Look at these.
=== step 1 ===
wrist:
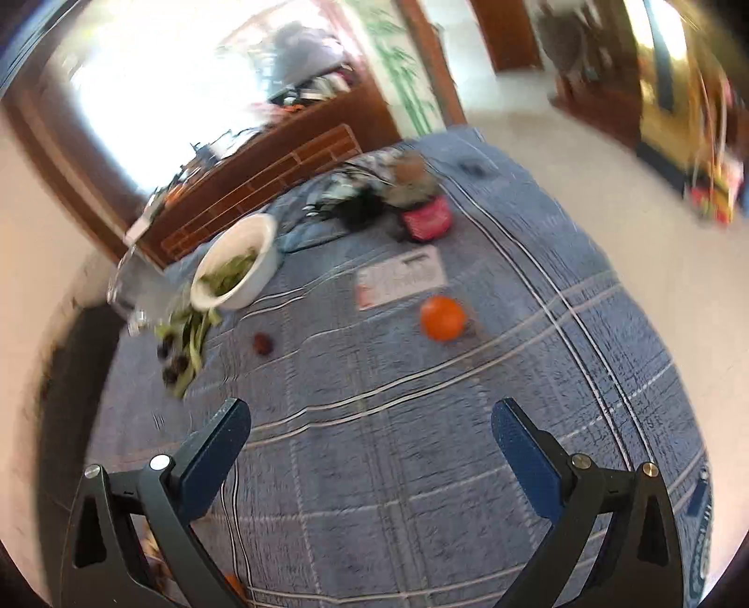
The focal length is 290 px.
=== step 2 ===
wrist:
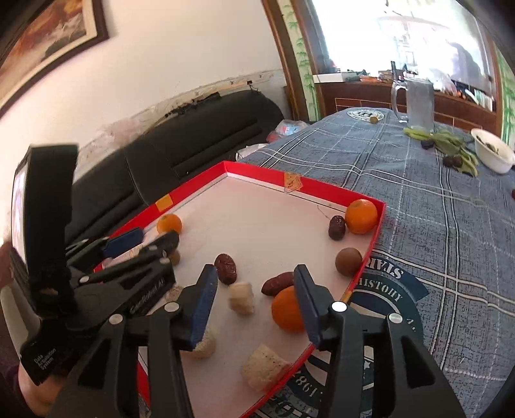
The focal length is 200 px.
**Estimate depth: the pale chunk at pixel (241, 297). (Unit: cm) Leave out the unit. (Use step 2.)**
13.3

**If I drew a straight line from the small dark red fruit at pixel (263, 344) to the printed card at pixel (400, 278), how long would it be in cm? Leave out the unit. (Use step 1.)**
15.3

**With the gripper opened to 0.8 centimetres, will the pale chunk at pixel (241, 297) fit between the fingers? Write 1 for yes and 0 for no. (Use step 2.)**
0

